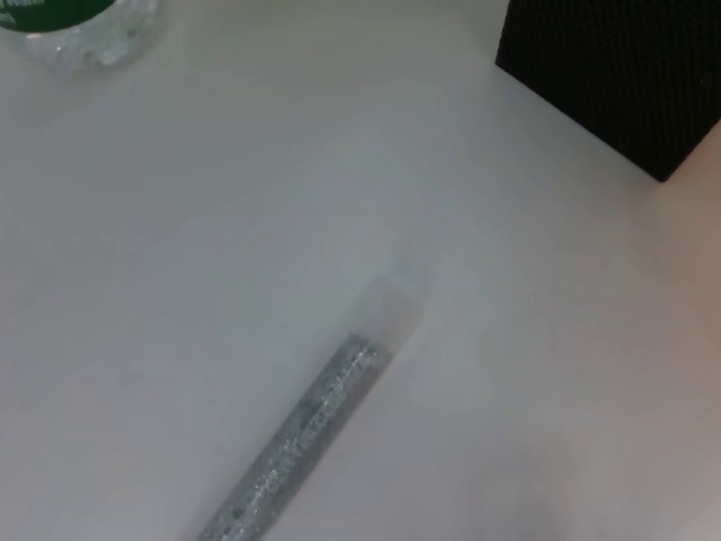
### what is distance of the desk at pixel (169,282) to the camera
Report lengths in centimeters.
21.6

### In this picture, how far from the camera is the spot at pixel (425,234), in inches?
8.6

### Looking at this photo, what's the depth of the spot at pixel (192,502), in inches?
7.7

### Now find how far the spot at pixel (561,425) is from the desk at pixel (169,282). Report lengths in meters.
0.127

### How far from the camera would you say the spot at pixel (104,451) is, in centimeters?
20.2

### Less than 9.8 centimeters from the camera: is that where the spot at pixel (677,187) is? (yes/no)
no

